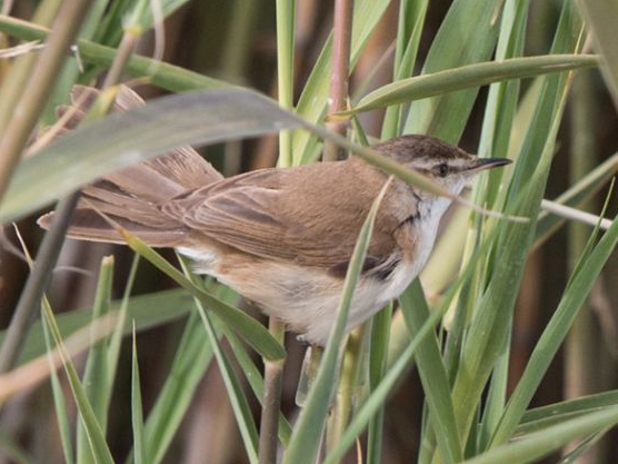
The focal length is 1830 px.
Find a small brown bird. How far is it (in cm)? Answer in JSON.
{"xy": [280, 223], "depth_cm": 57.3}
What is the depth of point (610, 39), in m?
0.375
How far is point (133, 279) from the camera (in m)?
0.726
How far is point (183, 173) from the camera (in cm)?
59.8
